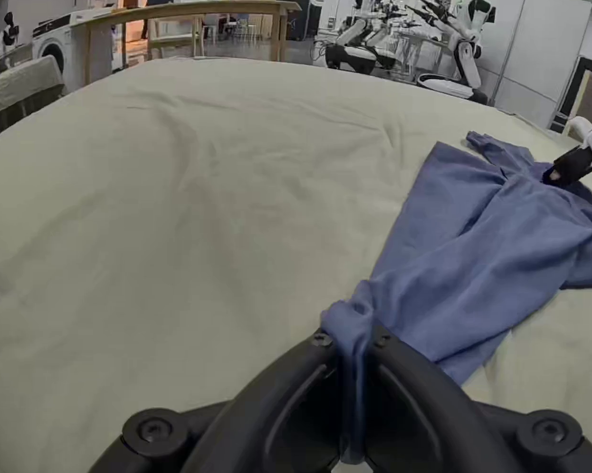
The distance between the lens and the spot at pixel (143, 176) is 262 mm.
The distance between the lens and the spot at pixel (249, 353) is 145 mm.
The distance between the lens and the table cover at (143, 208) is 225 mm.
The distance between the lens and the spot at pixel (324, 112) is 435 mm.
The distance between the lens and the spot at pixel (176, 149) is 307 mm.
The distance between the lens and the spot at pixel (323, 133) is 365 mm.
